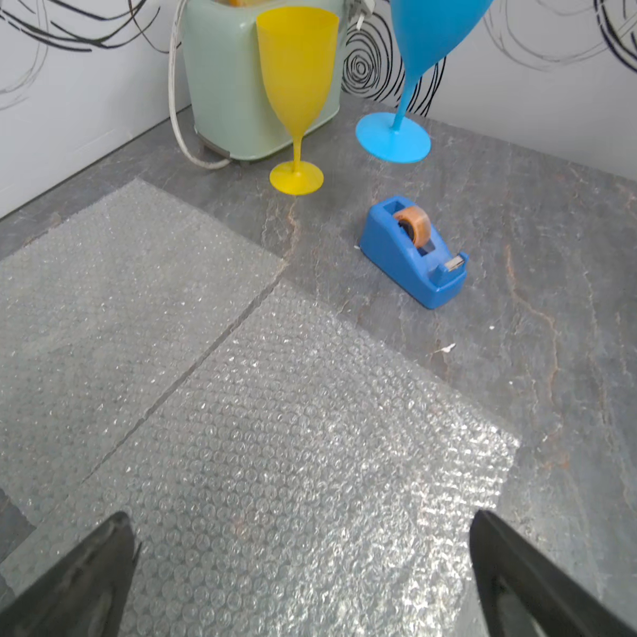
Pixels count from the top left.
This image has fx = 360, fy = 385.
Question: Between the bubble wrap sheet at 43,356 and the yellow goblet, which sits closer to the tool tip?
Answer: the bubble wrap sheet

